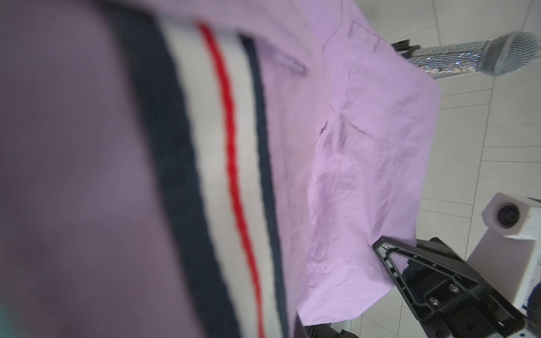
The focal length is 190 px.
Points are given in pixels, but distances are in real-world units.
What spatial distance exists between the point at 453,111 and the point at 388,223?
648 mm

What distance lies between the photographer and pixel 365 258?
0.600 feet

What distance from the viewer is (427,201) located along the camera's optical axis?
0.64m

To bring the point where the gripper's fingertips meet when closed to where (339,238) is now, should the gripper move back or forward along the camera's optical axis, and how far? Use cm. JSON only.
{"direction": "forward", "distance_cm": 7.2}

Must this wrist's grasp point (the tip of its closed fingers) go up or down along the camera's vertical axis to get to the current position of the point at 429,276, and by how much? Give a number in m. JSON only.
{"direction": "down", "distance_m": 0.051}

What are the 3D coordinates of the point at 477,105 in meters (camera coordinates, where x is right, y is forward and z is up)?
(0.619, 0.553, 0.181)

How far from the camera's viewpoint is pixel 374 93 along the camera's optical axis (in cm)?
15.0

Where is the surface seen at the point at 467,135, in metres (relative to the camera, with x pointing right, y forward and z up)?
(0.608, 0.569, 0.100)

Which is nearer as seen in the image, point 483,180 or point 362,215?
point 362,215

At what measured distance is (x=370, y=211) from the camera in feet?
0.58

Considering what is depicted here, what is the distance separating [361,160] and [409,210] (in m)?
0.08

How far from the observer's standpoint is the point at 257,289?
3.73 inches

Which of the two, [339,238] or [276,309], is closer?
[276,309]

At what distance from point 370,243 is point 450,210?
2.087 ft

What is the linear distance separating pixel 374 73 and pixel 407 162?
0.09 m

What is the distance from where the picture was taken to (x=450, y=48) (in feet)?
0.98

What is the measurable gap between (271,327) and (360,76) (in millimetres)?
156

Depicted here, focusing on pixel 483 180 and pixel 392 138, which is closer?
pixel 392 138

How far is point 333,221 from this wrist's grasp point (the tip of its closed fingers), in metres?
0.09

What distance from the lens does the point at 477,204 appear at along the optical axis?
0.56m

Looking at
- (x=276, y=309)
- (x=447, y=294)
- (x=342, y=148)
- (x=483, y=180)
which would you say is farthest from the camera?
(x=483, y=180)

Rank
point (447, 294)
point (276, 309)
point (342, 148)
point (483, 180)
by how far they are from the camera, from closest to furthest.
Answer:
point (276, 309) < point (342, 148) < point (447, 294) < point (483, 180)

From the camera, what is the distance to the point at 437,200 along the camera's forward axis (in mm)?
621

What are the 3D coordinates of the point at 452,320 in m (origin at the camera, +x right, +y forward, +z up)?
(0.179, 0.181, -0.134)

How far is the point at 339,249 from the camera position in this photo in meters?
0.17

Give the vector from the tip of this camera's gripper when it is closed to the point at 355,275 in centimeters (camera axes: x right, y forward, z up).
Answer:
(8.6, 8.8, -4.4)

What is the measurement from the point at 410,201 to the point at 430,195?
1.978ft
